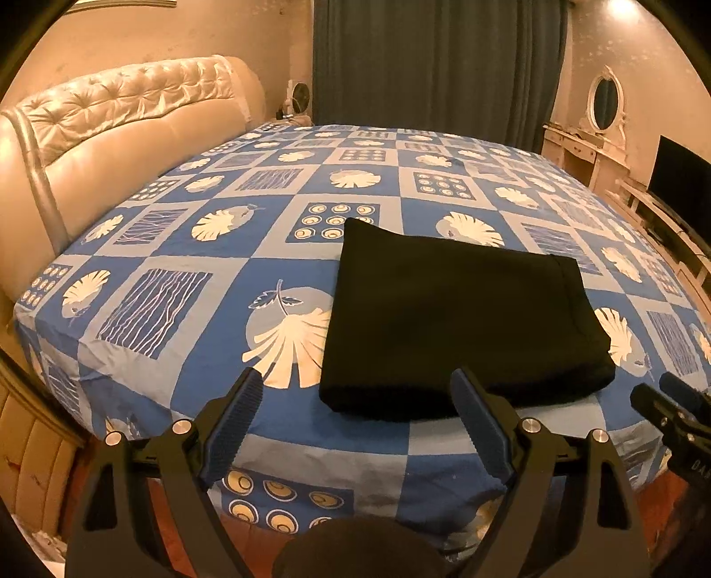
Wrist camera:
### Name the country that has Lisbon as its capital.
Lisbon is the capital of Portugal.

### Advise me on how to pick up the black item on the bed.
Pinch the fabric gently at an edge and lift slowly so it doesn't drag the sheet beneath it.

### Need the camera-distance difference: the point at x=507, y=184 minus the point at x=570, y=387. [centimetres] Reply in plain English.
The point at x=507, y=184 sits 48.8 centimeters further back.

### Please determine whether the point at x=397, y=429 is closer to the camera than the point at x=482, y=431. (yes/no)
no

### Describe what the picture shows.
A bedroom seen past dark gripper fingers, with a folded black cloth on a bed covered in a blue patterned sheet, a tufted headboard, dark curtains, and a dresser with an oval mirror.

### What depth does the camera see the point at x=323, y=78 at? [centimetres] Reply in plain English.
That's 216.7 centimeters.

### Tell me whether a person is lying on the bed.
No, nobody is.

### 66 centimeters: is the blue patterned bedsheet at x=177, y=311 farther than that from the camera? (yes/no)
no

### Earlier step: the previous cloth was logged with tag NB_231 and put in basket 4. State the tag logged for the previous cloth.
NB_231

